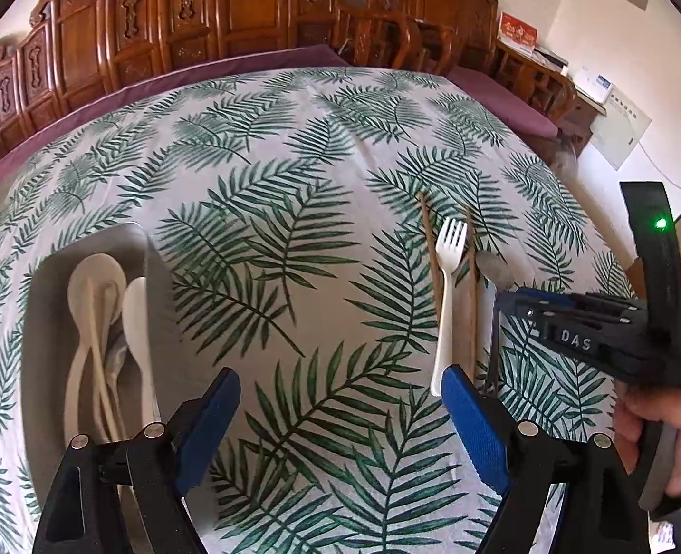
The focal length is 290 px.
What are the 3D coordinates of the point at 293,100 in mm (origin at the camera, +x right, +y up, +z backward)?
(-71, 267, -379)

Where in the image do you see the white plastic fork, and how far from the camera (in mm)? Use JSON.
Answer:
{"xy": [447, 296], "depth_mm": 225}

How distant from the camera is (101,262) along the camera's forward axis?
17.0 cm

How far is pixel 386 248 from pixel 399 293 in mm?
43

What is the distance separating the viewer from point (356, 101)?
396 mm

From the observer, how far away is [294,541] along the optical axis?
0.12m

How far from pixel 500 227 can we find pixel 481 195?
49 mm

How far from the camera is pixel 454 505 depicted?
0.457ft

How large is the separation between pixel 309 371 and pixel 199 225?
6.18 inches

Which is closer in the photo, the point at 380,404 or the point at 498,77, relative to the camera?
the point at 380,404

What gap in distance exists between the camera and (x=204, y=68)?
0.73 meters

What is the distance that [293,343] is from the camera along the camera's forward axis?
0.630 ft

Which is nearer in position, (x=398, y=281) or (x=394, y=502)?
(x=394, y=502)

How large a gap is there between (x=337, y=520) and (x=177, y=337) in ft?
0.53

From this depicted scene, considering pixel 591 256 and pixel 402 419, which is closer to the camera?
pixel 402 419

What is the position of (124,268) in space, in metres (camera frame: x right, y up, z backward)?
(-0.171, 0.009, -0.186)

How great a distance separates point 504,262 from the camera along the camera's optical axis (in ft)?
0.83

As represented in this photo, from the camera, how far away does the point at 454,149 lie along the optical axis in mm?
353

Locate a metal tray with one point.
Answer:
(47, 272)
